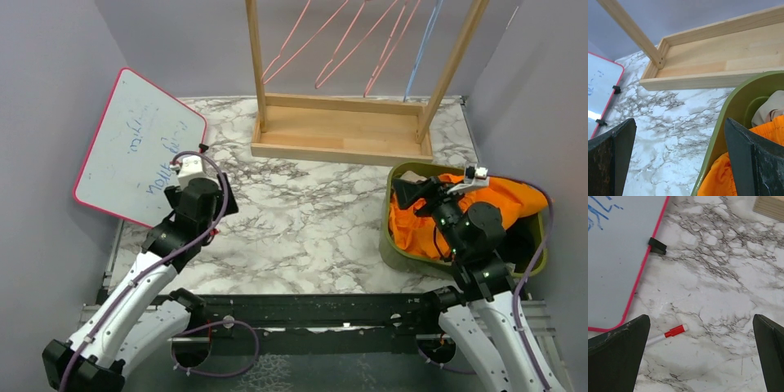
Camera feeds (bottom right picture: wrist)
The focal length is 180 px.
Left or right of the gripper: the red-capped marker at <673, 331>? left
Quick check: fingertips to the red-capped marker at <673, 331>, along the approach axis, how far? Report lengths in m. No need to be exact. 0.06
